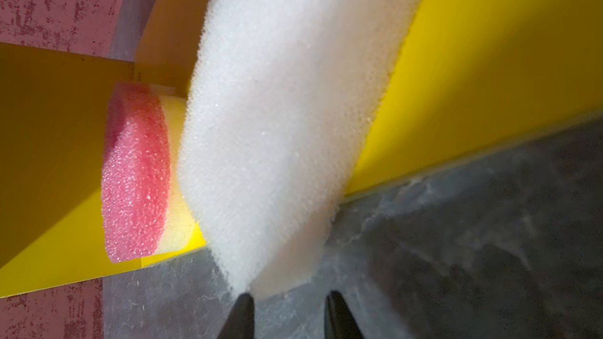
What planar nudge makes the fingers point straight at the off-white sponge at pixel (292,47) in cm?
0.4 cm to the right; 6.6 cm up
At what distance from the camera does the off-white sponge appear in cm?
8.8 cm
